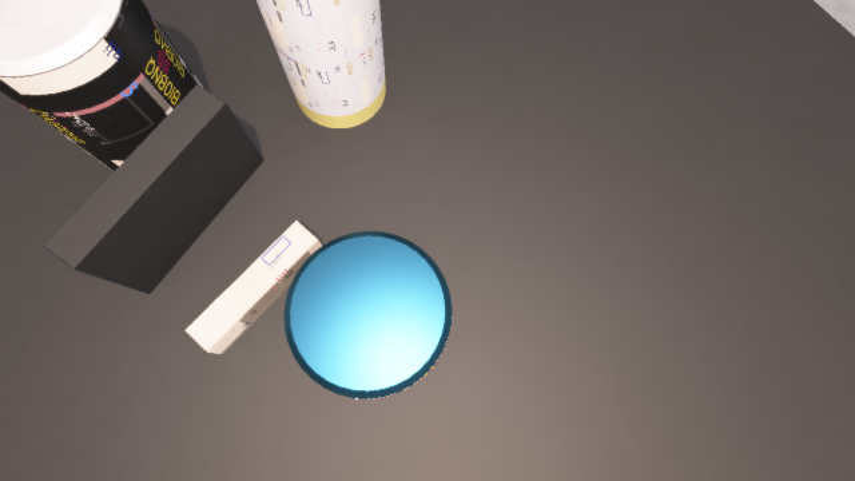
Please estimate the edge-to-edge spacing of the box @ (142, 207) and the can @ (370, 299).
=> 0.070 m
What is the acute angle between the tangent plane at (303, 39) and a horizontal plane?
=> 90°
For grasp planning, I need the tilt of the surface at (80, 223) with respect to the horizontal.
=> 0°
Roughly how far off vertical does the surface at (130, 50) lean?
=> 0°
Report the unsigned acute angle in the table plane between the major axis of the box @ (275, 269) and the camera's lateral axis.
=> 49°
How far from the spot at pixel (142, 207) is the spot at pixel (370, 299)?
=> 0.116 m
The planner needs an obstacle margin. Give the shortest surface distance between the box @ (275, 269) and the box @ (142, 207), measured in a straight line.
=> 0.039 m
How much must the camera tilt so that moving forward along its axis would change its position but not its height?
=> 74°
